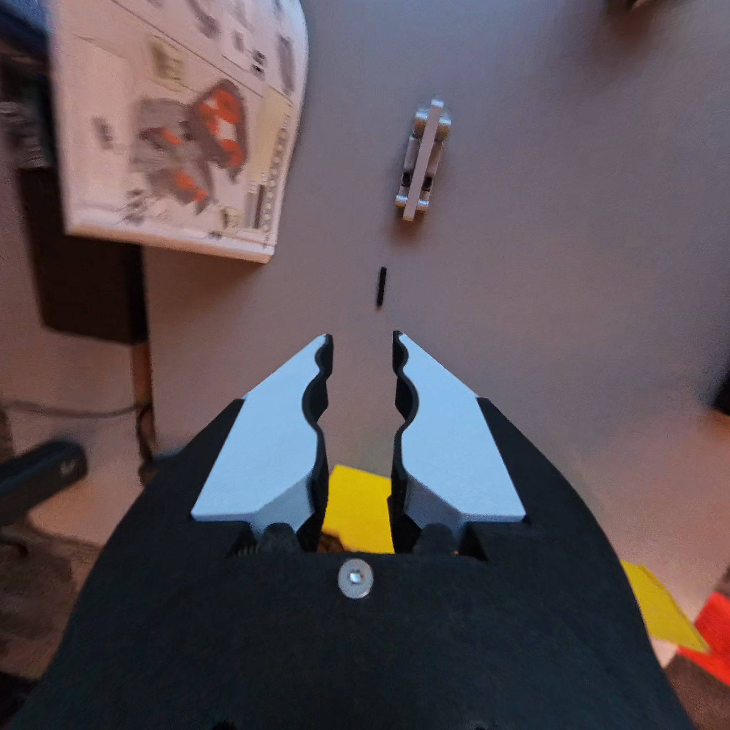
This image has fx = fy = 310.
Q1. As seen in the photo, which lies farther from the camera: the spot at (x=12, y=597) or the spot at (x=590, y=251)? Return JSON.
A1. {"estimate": "spot at (x=12, y=597)"}

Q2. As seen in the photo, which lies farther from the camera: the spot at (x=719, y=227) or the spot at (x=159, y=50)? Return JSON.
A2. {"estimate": "spot at (x=719, y=227)"}

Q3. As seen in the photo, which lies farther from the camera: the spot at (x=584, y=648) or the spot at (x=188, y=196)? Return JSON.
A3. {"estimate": "spot at (x=188, y=196)"}

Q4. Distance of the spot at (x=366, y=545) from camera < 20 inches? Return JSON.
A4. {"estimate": true}

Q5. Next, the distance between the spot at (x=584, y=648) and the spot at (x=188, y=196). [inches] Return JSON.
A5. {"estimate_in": 10.2}

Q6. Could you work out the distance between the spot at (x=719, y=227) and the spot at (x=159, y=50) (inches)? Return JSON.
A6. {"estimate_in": 14.4}

